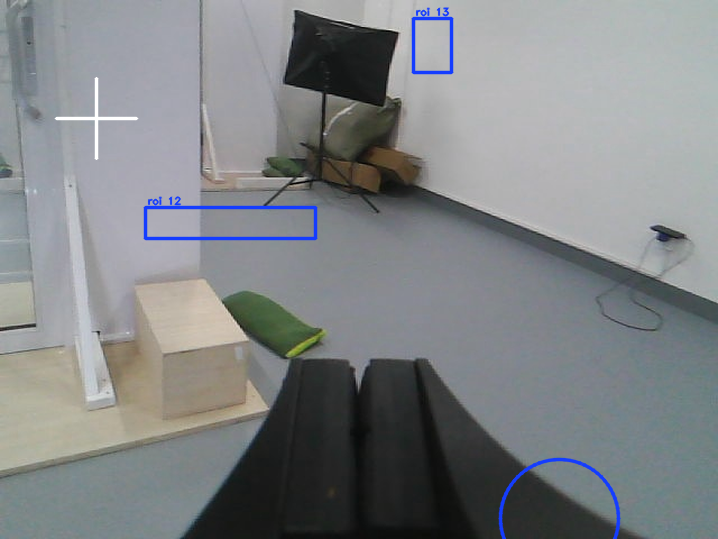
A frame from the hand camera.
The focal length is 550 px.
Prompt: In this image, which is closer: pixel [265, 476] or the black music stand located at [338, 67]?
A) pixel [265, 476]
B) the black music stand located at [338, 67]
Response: A

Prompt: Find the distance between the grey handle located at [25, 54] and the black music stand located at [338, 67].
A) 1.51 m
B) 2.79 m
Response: B

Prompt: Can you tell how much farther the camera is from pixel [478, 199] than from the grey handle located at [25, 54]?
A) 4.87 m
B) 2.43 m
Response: B

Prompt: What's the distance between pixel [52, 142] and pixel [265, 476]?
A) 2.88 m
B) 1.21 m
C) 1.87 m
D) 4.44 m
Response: C

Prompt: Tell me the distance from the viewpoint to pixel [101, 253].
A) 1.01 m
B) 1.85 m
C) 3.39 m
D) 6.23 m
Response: B

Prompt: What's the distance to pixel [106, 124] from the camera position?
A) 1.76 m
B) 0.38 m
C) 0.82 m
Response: A

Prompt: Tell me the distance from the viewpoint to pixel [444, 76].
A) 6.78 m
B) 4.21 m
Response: B

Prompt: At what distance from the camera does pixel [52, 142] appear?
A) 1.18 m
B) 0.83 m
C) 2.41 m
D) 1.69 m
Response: D

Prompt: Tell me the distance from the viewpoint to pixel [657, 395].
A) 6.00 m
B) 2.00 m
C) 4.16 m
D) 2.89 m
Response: B

